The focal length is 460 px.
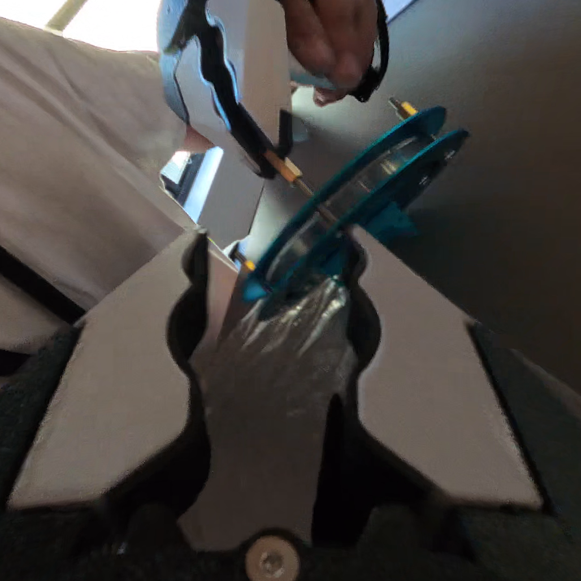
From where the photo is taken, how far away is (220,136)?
0.603 ft

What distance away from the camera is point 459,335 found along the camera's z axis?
0.299ft

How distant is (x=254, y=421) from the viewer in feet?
0.86

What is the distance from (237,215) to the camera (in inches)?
85.90

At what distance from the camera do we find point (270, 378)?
0.892 feet

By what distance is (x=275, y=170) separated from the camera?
16.8cm

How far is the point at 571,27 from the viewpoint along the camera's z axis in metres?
0.23

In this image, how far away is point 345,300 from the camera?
0.26m

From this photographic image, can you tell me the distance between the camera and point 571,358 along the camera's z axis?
15.5cm

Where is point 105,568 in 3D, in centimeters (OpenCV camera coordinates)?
(-2.1, 3.1, 5.2)
